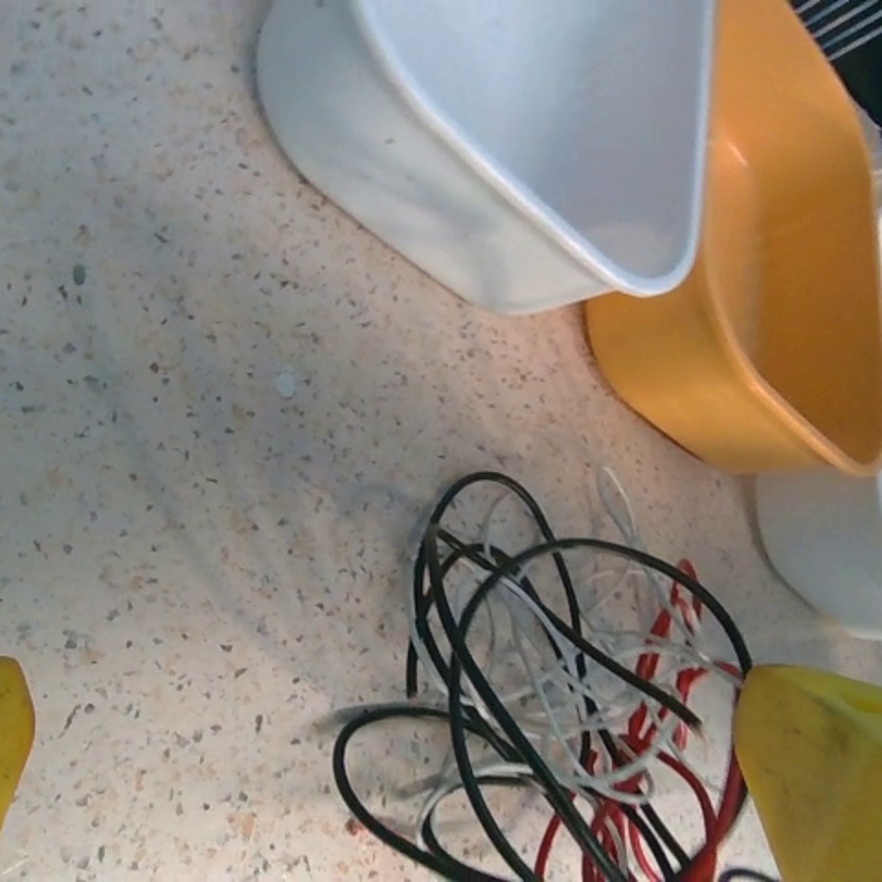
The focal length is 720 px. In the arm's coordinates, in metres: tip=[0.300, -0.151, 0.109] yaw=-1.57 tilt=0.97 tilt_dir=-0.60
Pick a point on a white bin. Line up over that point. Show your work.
White bin: pixel (515, 142)
Where the gripper would land: (114, 672)
Offset right in the picture ~ 0.144 m
Offset up in the picture ~ 0.212 m
Picture right, in the arm's axes = (cos(yaw), sin(yaw)) = (cos(-1.57), sin(-1.57)) = (0.001, -1.000)
Picture up, in the arm's axes = (-sin(yaw), cos(yaw)) = (1.000, 0.001)
Move = offset right * picture right + offset up * picture up = 0.144 * (0.001, -1.000) + 0.212 * (1.000, 0.001) = (0.212, -0.144) m
Target = tip + move = (0.300, -0.151) + (0.212, -0.144) = (0.512, -0.295) m
Distance to move = sqrt(0.212**2 + (-0.144)**2) = 0.256 m
Lined up before the move (within 0.02 m)? 0.256 >= 0.02, so no
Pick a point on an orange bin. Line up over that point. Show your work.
Orange bin: pixel (757, 394)
Where the gripper would land: (114, 672)
Offset right in the picture ~ 0.199 m
Offset up in the picture ~ 0.095 m
Picture right, in the arm's axes = (cos(yaw), sin(yaw)) = (cos(-1.57), sin(-1.57)) = (0.001, -1.000)
Picture up, in the arm's axes = (-sin(yaw), cos(yaw)) = (1.000, 0.001)
Move = offset right * picture right + offset up * picture up = 0.199 * (0.001, -1.000) + 0.095 * (1.000, 0.001) = (0.095, -0.199) m
Target = tip + move = (0.300, -0.151) + (0.095, -0.199) = (0.395, -0.350) m
Distance to move = sqrt(0.095**2 + (-0.199)**2) = 0.221 m
Lined up before the move (within 0.02 m)? 0.221 >= 0.02, so no
